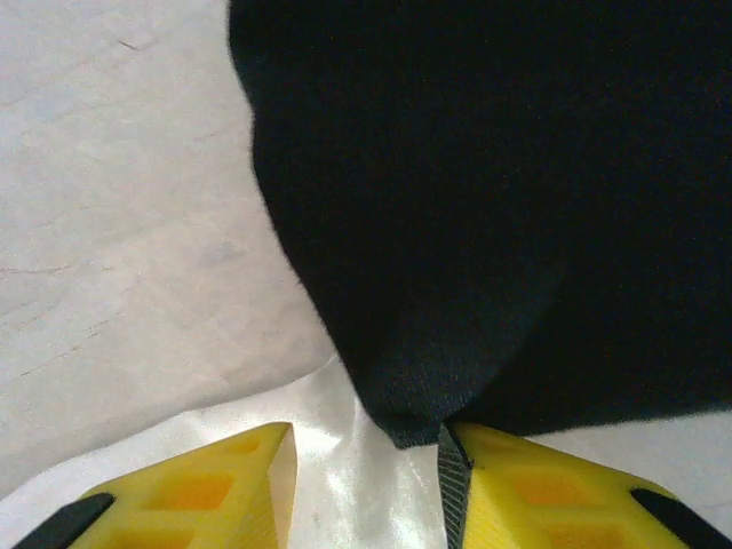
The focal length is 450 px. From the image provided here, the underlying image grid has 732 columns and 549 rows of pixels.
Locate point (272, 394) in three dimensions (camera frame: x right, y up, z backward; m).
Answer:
(-0.024, -0.033, -0.124)

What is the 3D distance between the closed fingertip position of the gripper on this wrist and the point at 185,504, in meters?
0.036

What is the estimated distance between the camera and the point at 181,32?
0.115 m

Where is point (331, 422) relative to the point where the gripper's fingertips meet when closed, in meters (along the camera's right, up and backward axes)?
(-0.010, -0.005, -0.029)

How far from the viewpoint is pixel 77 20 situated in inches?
4.71

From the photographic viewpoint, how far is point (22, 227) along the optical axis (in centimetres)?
13.1

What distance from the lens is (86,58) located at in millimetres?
121

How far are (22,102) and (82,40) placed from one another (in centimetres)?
2.6

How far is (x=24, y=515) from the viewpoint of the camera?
0.479ft

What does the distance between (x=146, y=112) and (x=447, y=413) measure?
10.8cm

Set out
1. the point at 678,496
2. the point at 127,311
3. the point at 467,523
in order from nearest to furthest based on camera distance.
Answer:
the point at 467,523 < the point at 678,496 < the point at 127,311

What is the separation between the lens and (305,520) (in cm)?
12.8

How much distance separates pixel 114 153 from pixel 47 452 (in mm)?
97

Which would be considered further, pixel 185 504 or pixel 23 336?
pixel 23 336

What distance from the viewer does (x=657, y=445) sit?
0.353ft

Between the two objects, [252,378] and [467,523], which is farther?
[252,378]

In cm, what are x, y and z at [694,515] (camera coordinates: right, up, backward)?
(4.3, -3.1, -5.7)

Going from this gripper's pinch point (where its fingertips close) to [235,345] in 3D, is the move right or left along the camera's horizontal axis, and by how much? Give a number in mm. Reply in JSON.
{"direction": "left", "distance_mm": 36}

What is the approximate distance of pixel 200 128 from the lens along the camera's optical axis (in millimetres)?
118

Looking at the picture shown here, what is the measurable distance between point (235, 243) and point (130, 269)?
33 millimetres

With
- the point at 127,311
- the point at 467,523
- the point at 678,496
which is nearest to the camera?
the point at 467,523

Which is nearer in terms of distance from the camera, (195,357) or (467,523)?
(467,523)

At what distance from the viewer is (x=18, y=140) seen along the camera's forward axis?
128 mm

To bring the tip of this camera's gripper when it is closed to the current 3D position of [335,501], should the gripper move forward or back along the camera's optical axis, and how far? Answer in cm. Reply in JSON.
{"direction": "forward", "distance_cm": 3.2}

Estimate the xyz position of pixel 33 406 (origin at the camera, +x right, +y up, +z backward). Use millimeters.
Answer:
(-103, -41, -140)

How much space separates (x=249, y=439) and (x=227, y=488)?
13 mm

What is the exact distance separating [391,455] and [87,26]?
141mm
